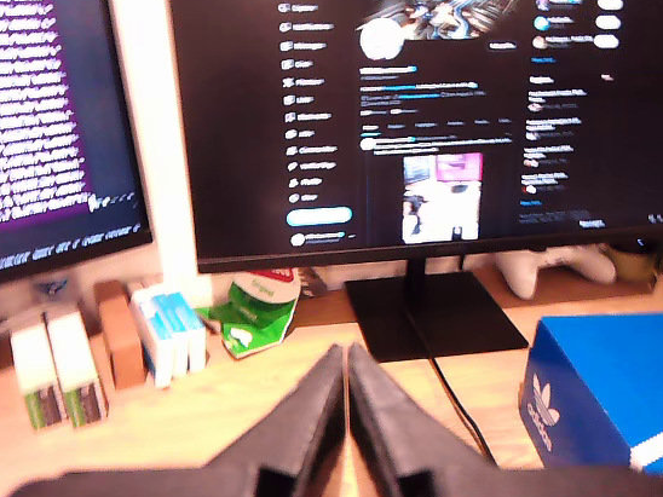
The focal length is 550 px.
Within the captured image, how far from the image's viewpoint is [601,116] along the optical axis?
1.909 ft

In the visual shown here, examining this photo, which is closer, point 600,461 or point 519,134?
point 600,461

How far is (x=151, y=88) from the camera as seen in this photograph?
1.895 ft

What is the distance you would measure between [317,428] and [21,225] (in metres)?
0.52

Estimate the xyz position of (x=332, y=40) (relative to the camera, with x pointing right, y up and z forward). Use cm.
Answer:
(0.1, 19.6, 51.3)

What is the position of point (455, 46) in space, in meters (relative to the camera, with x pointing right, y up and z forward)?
(0.121, 0.197, 0.534)

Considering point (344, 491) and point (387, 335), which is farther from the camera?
point (387, 335)

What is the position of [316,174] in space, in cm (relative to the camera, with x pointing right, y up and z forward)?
(-1.5, 7.5, 55.3)

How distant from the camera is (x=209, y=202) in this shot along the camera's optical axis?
21.49 inches

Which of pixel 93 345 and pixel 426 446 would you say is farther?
pixel 93 345

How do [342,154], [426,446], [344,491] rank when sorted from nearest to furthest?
[426,446], [344,491], [342,154]

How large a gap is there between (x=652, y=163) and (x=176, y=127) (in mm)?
528

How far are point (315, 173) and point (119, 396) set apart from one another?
302mm

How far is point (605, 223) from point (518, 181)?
123 mm

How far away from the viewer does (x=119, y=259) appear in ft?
2.15

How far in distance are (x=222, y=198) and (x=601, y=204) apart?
0.42m

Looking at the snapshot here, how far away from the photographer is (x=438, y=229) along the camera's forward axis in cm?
59.4

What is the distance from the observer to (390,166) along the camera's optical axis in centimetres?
56.2

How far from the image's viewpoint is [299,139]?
538mm

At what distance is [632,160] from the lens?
1.982 ft

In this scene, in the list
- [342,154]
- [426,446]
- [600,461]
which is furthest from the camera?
[342,154]

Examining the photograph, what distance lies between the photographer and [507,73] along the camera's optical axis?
550 mm

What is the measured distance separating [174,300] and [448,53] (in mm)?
399
